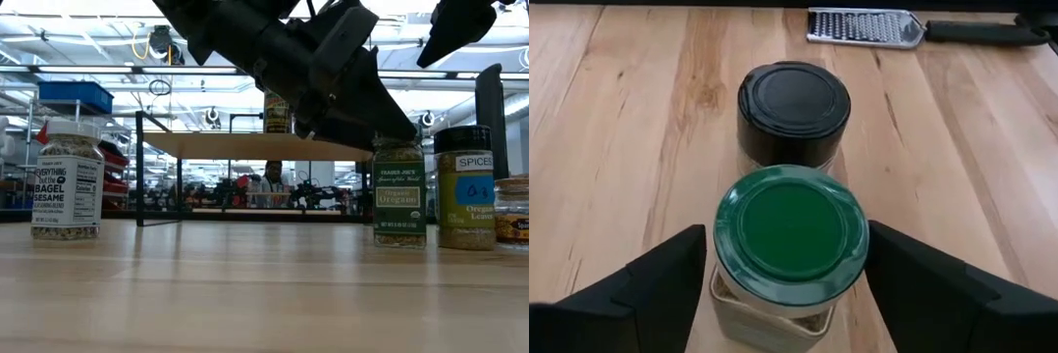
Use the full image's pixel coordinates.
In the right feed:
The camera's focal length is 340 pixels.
- How deep is the dark-lidded jar @ (793, 111) relative to the fingertips, in the gripper's pointing direction (mm)? Answer in JSON.
- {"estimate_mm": 30}
- In the tool frame, what's the up-or-down component of the offset to the dark-lidded jar @ (793, 111) from the tool axis (mm)? Answer in JSON. Count up as positive.
- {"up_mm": 38}
- How far sideways must you move the gripper to be aligned with the dark-lidded jar @ (793, 111) (mm)? Answer in JSON. Positive means left.
- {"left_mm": -5}
